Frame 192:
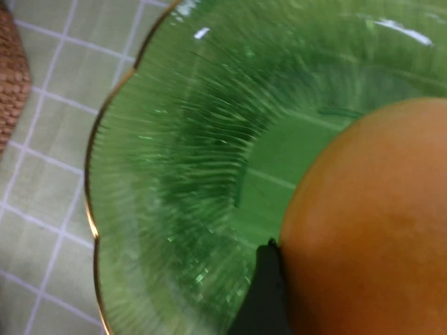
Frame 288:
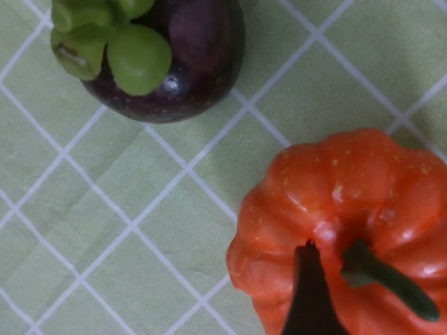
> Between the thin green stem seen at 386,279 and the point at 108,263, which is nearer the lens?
the thin green stem seen at 386,279
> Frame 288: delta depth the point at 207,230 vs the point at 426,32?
around 32mm
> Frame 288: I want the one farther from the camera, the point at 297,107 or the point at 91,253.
the point at 91,253
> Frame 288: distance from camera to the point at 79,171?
around 201mm
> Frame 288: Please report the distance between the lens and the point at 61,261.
around 209mm
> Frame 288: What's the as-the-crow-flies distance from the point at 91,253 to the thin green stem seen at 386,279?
around 141mm
